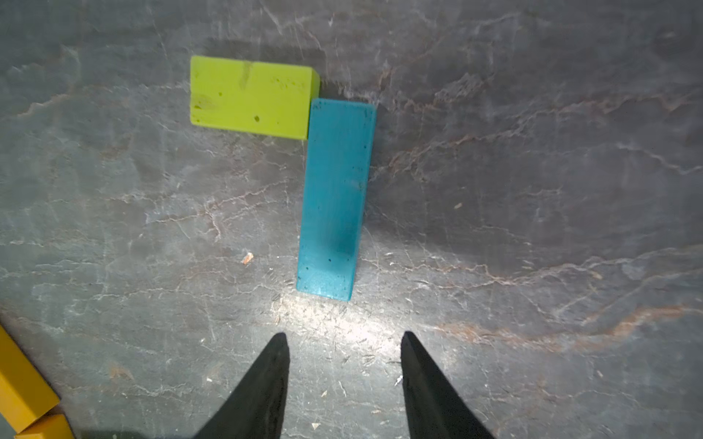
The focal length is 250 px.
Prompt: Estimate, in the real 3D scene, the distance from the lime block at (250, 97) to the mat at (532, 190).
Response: Just about 141 millimetres.

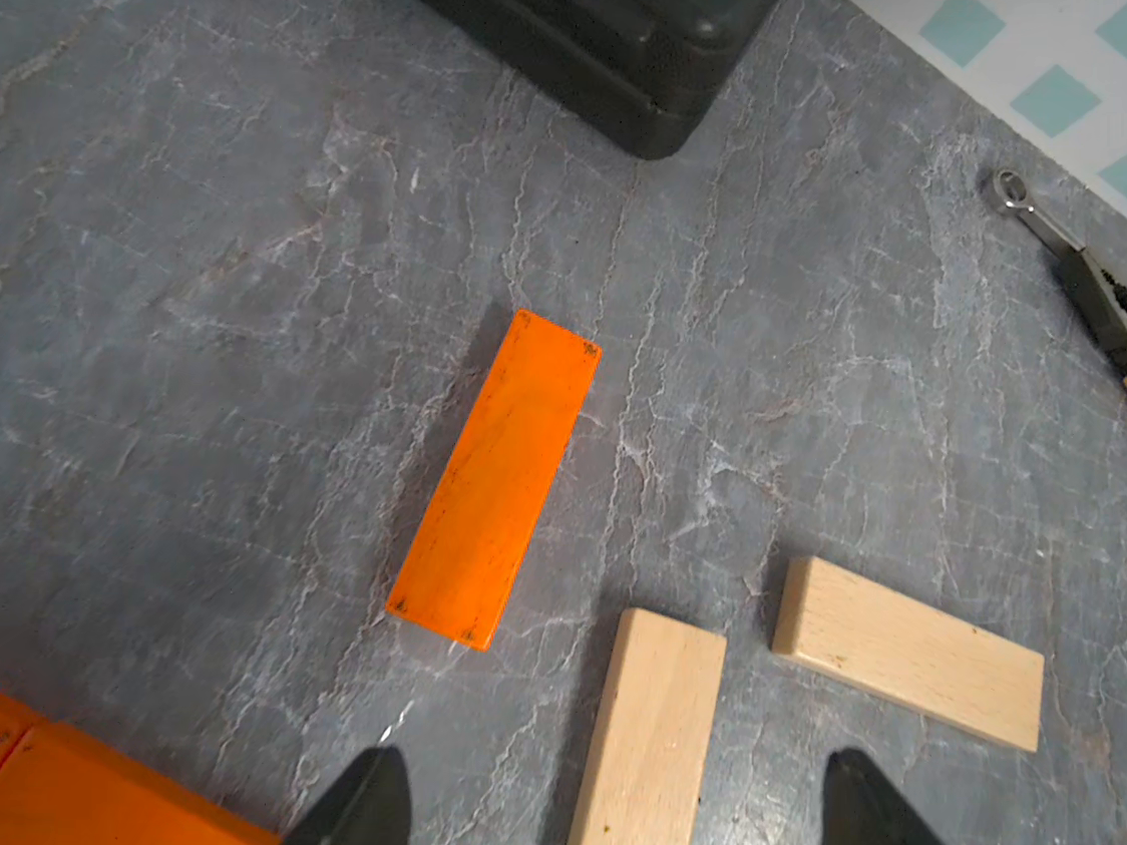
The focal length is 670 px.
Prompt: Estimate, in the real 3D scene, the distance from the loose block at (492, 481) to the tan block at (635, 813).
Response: Just about 91 millimetres.

